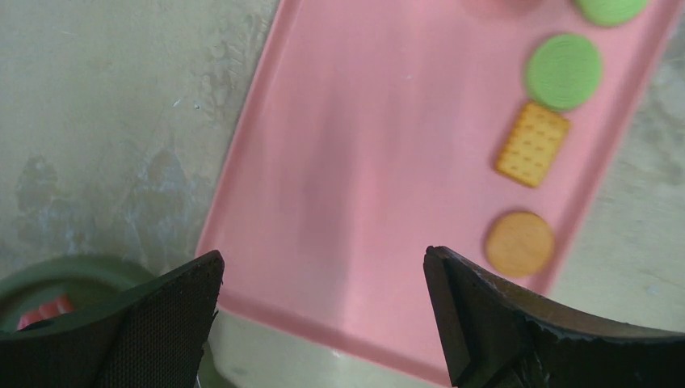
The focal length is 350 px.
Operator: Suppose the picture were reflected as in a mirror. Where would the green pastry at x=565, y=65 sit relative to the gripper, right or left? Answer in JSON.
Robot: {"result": "left"}
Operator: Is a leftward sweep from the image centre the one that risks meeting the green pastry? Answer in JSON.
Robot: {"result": "no"}
